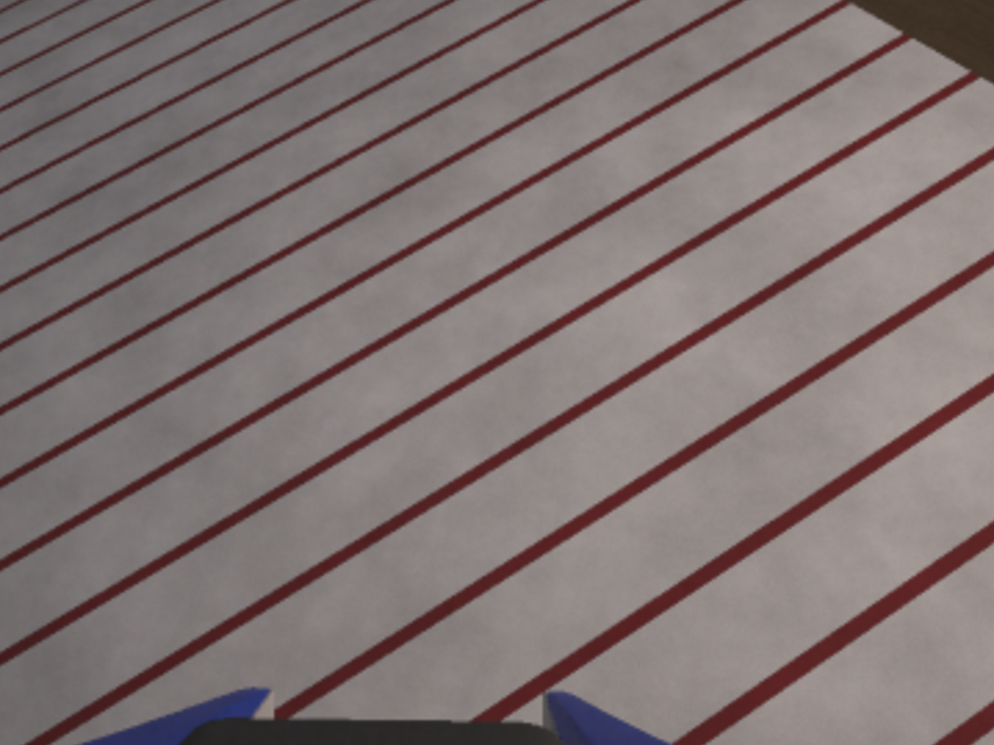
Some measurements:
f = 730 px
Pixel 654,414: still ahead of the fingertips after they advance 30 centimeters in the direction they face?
no
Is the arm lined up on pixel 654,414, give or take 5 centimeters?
no
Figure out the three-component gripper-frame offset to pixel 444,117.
right by 0.2 centimeters; up by 22.8 centimeters; forward by 25.1 centimeters
